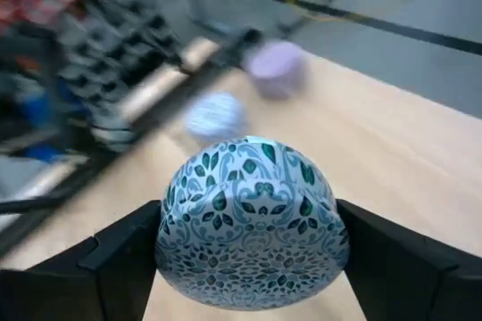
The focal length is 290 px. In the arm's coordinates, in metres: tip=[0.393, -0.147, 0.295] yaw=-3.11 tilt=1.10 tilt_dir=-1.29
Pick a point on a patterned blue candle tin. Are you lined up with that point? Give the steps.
Patterned blue candle tin: pixel (249, 217)
Going straight down, the gripper lands at: (244, 210)
Gap right in the picture ~ 0.010 m
Gap up in the picture ~ -0.018 m
Picture right, in the arm's axes = (cos(yaw), sin(yaw)) = (cos(-3.11), sin(-3.11)) = (-1.000, -0.032)
Picture up, in the arm's axes = (-sin(yaw), cos(yaw)) = (0.032, -1.000)
Move = gap right * picture right + gap up * picture up = 0.010 * (-1.000, -0.032) + (-0.018) * (0.032, -1.000) = (-0.011, 0.018) m
New position = tip + move = (0.393, -0.147) + (-0.011, 0.018) = (0.382, -0.129) m
Length of the move = sqrt((-0.011)**2 + 0.018**2) = 0.021 m
Lined up (within 0.02 m)? 0.021 >= 0.02, so no
